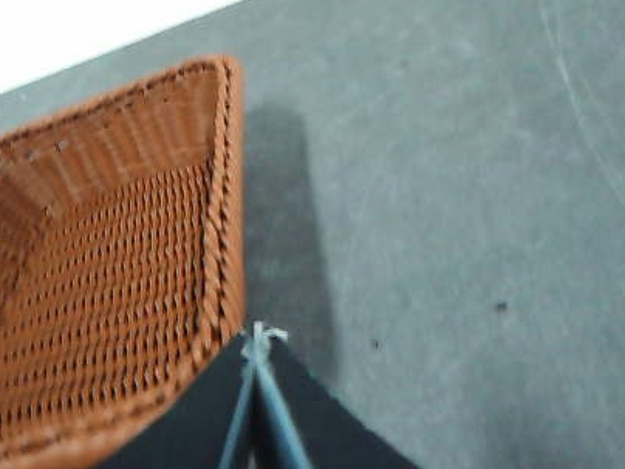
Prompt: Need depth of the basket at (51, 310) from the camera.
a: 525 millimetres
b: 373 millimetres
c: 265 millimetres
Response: b

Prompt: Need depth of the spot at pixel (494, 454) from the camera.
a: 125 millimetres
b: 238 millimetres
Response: b

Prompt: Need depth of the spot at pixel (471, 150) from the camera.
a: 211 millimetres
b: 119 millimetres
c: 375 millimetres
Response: c

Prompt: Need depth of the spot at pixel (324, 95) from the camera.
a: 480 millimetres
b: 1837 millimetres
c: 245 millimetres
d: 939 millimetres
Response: a

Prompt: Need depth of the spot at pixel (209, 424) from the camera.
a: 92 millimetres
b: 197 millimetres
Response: a

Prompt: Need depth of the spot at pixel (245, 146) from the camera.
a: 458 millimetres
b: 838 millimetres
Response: a

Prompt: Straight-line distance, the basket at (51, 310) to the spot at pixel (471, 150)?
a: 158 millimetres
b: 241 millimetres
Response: b

